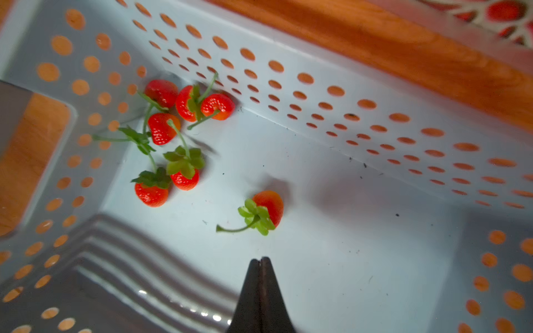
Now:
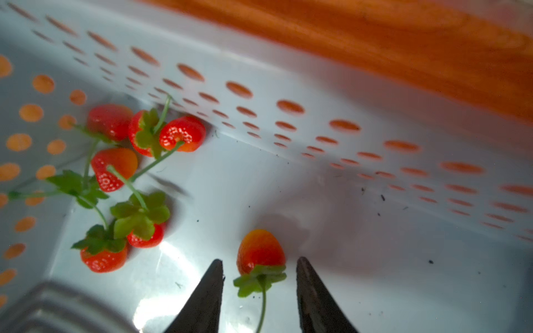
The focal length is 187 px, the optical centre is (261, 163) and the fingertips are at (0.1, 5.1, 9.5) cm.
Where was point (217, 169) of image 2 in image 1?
[241, 136]
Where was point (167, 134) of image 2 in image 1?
[208, 104]
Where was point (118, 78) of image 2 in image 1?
[178, 59]
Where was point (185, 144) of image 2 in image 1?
[220, 112]
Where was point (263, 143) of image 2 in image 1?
[279, 116]
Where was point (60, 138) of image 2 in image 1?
[126, 101]
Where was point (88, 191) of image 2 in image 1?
[146, 141]
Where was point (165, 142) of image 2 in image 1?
[206, 109]
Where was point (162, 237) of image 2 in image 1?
[197, 182]
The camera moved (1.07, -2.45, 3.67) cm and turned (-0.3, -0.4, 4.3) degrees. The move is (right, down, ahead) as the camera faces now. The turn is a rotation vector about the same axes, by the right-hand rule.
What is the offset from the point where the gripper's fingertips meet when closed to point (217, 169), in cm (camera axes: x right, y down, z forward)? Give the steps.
Match in image 1: (241, 136)
Lens distortion: small
Corrected for the turn = (241, 136) rotated by (0.3, 0.4, -4.3) degrees = (240, 137)
Shift in y = 137 - 169 = -32 px
Pixels from centre = 137 - 163 = -26 px
Depth = (focal length * move down - pixels from centre * move ahead) / shift = (187 * (-2.45) - (-26) * 3.67) / (-32) = (-458.15 - (-95.42)) / (-32) = -362.73 / (-32) = 11.3 cm
Right of the camera = (x - centre x) * depth / focal length = (217 - 261) * 11.3 / 187 = -2.7 cm
Down from the camera = (y - centre y) * depth / focal length = (169 - 163) * 11.3 / 187 = 0.4 cm
From the fingertips = (right, down, depth) - fingertips = (-2.7, 0.4, 11.3) - (0.1, 5.1, 9.5) = (-2.8, -4.7, 1.8) cm
Would closing now pinch that exact spot? no
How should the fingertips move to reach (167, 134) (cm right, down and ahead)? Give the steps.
Match in image 1: (208, 104)
Lens distortion: small
Corrected for the turn = (208, 104) rotated by (0.3, 0.4, -4.3) degrees = (205, 107)
Shift in x = 205 - 167 = 38 px
Pixels from centre = 205 - 261 = -56 px
Depth = (focal length * move right - pixels from centre * move ahead) / shift = (187 * 1.07 - (-56) * 3.67) / 38 = (200.09 - (-205.52)) / 38 = 405.61 / 38 = 10.7 cm
Right of the camera ~ -5.3 cm
Down from the camera ~ -1.5 cm
From the fingertips = (right, down, depth) - fingertips = (-5.3, -1.5, 10.7) - (0.1, 5.1, 9.5) = (-5.4, -6.6, 1.2) cm
Would closing now pinch that exact spot? no
